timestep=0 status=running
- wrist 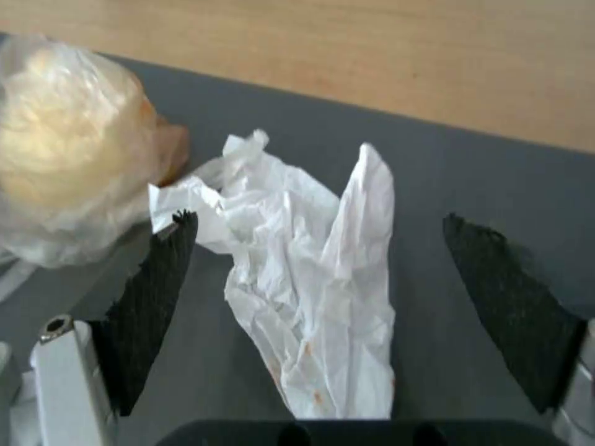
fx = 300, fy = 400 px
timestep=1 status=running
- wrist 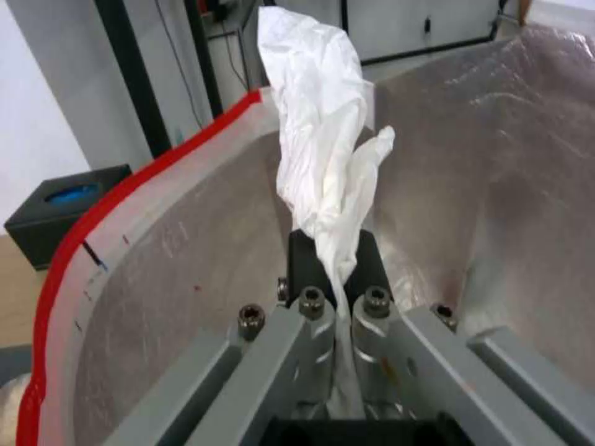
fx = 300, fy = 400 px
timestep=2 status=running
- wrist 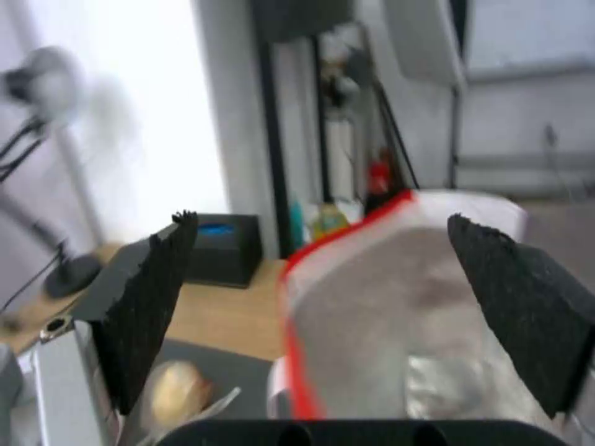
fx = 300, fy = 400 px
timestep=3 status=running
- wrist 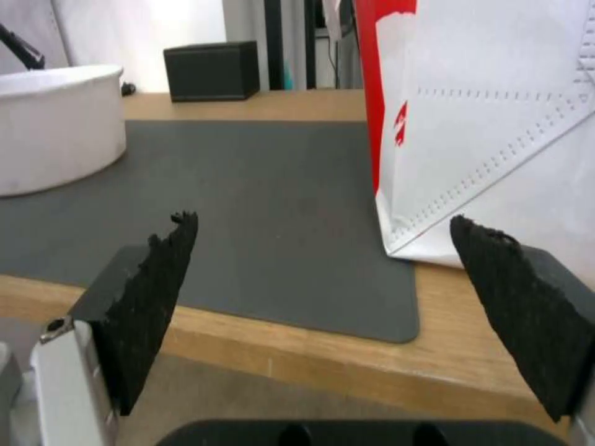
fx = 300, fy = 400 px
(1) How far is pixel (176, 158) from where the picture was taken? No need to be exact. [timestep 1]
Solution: Pixel (176, 158) sits about 19 cm away.
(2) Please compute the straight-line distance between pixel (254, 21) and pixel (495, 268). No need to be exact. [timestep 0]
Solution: The distance is about 29 cm.
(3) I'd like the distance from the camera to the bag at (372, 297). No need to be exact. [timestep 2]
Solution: The depth is 28 cm.
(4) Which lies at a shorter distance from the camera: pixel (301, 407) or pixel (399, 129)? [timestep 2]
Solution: Pixel (301, 407) is closest.
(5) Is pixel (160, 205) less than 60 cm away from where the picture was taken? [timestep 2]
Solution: no
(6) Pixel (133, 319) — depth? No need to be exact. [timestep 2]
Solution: Its depth is about 8 cm.
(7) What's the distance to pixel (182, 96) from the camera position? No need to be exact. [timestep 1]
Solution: Estimated at 107 cm.
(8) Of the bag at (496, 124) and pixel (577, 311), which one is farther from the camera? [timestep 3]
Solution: That would be the bag at (496, 124).
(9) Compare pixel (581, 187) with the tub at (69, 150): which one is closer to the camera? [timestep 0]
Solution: It looks like the tub at (69, 150) is nearer.
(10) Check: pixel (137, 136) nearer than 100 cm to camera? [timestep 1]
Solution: yes
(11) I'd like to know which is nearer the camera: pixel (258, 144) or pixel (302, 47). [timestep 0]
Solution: It looks like pixel (258, 144) is nearer.
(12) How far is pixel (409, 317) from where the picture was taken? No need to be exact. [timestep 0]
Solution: Roughly 15 cm from the viewpoint.
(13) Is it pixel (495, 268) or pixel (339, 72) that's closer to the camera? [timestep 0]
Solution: It looks like pixel (495, 268) is nearer.
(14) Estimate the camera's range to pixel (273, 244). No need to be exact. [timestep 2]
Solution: The camera is 102 cm from pixel (273, 244).
